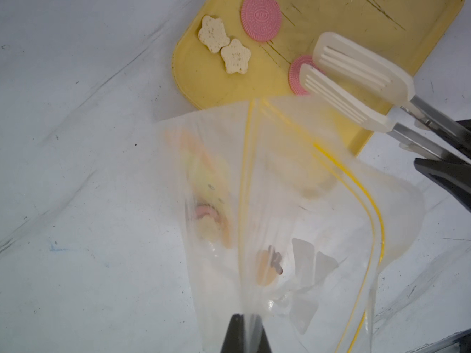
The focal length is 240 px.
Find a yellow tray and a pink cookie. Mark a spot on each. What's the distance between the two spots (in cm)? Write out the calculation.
Yellow tray: at (398, 20), depth ≈ 27.4 cm
Pink cookie: at (261, 13), depth ≈ 23.8 cm
Gap across the image ≈ 16.1 cm
Depth gap = 27.4 − 23.8 = 3.6 cm
Straight-line distance = √(gap across the image² + depth gap²) = √(16.1² + 3.6²) = 16.5 cm
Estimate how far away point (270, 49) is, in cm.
24.8
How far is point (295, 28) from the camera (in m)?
0.250
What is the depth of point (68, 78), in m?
0.215
